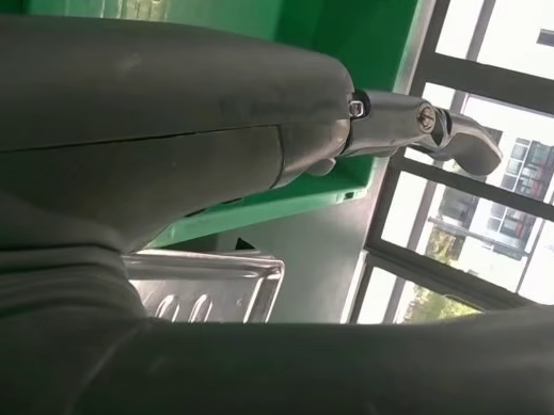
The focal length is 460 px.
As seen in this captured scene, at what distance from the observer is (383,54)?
484 millimetres

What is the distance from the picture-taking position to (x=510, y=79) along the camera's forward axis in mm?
2026

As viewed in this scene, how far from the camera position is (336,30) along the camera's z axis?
0.505 m

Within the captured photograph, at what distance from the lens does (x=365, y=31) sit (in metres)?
0.490

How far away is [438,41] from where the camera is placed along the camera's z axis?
2200mm

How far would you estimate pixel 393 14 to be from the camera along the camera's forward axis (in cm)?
47.6

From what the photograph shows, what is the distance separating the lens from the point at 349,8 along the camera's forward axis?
1.627 ft
